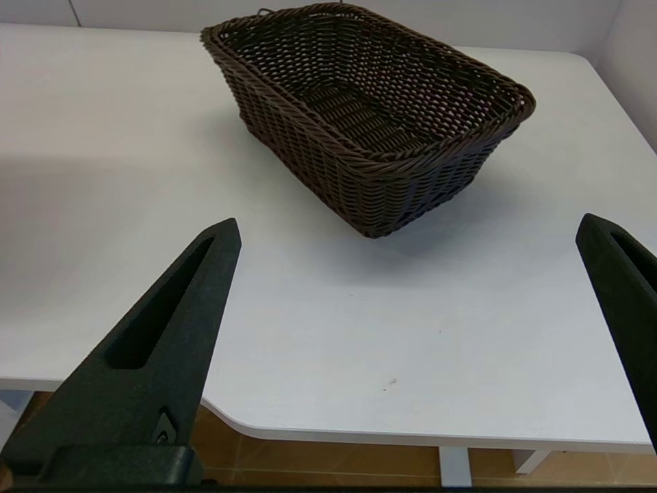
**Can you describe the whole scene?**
A dark brown woven basket with nothing in it stands on a white tabletop near a pale wall. Two black gripper fingers reach in from the left and right edges of the view. Brown floor tiles are visible below the table's edge.

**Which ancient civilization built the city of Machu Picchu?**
The Inca

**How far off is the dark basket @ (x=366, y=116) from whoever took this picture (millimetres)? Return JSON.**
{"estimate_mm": 503}

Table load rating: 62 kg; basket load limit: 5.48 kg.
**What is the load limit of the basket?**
5.48 kg

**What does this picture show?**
An empty dark brown wicker basket sits on a white table, with two black gripper fingers in the foreground.

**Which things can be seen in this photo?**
A wicker basket, white tables, gripper fingers, tiled floor

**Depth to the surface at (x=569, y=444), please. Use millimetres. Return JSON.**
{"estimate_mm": 249}

